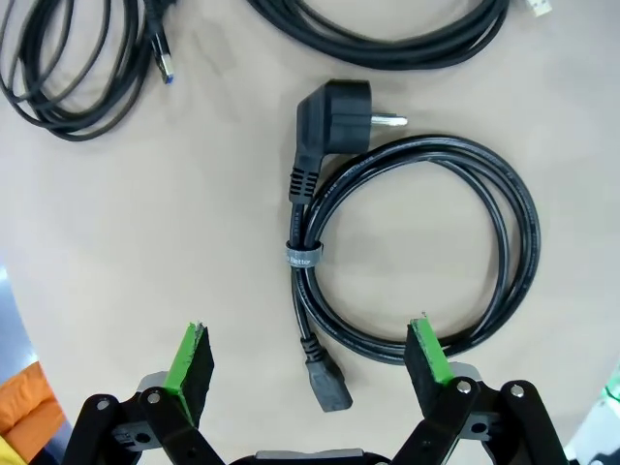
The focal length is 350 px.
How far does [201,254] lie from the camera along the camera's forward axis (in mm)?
220

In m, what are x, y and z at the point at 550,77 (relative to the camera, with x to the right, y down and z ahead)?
(0.144, -0.096, 0.158)

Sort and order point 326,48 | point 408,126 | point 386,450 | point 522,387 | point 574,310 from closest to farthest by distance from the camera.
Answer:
1. point 522,387
2. point 326,48
3. point 408,126
4. point 574,310
5. point 386,450

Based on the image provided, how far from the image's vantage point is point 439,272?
0.209 metres

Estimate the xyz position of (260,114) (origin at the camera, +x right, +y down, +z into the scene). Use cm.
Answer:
(-2.7, -6.9, 18.6)

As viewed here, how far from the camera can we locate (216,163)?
0.651ft

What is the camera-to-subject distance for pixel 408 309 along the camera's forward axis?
220 millimetres

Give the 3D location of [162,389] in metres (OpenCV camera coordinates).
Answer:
(-0.045, 0.047, 0.095)

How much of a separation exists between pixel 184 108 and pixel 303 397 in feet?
0.732

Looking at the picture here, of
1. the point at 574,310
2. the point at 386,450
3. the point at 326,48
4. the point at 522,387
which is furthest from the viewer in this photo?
the point at 386,450

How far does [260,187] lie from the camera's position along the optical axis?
0.660 ft

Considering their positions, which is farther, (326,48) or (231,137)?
(231,137)

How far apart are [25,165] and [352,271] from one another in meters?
0.265

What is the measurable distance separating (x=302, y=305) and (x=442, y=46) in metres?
0.171

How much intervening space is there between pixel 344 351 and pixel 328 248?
0.257ft

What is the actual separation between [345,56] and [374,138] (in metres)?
0.047

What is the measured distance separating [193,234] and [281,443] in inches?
8.07

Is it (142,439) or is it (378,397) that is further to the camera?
(378,397)

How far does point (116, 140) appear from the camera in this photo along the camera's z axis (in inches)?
7.81

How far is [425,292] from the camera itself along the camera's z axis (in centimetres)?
21.4

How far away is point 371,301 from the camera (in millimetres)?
220

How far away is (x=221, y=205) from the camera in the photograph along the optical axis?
0.207 m

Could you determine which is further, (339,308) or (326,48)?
(339,308)
